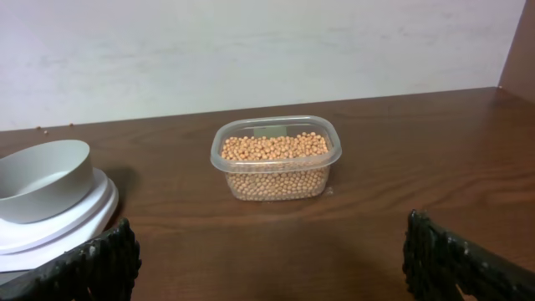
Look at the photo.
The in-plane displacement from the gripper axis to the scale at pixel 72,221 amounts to 8.5 inches to the left and 5.0 inches down.
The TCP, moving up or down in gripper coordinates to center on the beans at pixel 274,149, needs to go 3.0 inches down.
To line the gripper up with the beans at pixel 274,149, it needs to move 0.4 inches to the right.
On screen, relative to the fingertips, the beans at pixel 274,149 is higher.
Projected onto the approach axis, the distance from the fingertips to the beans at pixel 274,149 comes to 9.9 inches.
